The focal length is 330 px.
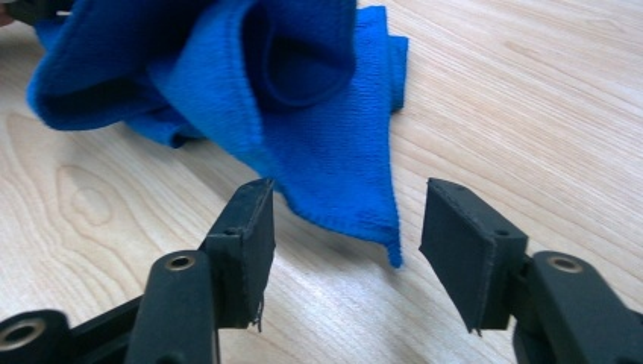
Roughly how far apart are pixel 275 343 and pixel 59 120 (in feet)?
0.405

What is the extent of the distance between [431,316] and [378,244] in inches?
1.24

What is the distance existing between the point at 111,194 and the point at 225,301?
108 millimetres

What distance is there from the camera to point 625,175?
0.146m

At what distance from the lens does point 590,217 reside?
0.443 ft

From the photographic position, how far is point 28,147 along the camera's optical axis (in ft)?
0.541

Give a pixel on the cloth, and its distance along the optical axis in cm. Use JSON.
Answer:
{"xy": [304, 97], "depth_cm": 15.2}

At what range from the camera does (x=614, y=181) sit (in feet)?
0.473

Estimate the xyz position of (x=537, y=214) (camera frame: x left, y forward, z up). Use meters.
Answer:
(-0.090, 0.136, -0.014)

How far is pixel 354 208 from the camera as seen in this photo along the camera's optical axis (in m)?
0.130

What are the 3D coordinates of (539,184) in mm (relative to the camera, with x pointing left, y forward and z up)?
(-96, 144, -1)

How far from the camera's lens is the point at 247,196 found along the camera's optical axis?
86mm

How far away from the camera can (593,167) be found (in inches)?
5.85

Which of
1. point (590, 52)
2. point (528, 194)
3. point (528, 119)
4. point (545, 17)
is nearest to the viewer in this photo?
point (528, 194)

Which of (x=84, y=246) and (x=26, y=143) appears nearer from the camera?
(x=84, y=246)

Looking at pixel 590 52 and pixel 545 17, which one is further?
pixel 545 17

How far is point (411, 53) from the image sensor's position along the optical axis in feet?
0.649
